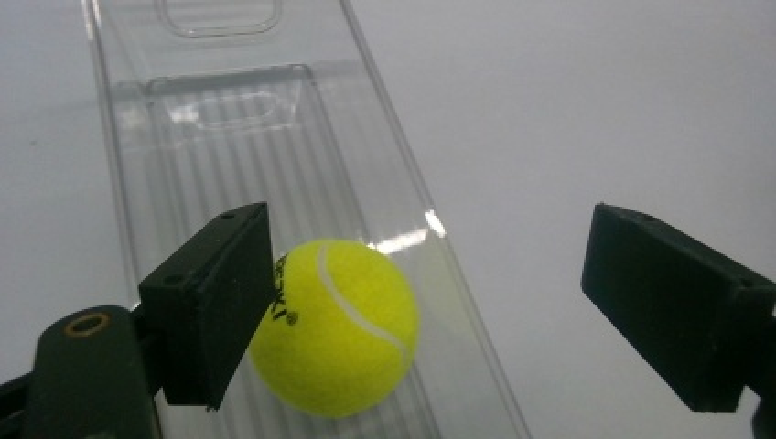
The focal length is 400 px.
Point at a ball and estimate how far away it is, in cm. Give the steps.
Pixel: (334, 330)
Edge pixels: (309, 411), (370, 247)
Apparent size = sqrt((370 - 309)**2 + (411 - 247)**2) = 175 px
Real size ~ 6.6 cm
Depth = focal length * real size / apparent size = 400 * 6.6 / 175 = 15.1 cm
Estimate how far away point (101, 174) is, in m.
0.20
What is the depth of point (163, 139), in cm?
21.3
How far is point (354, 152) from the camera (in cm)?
23.7
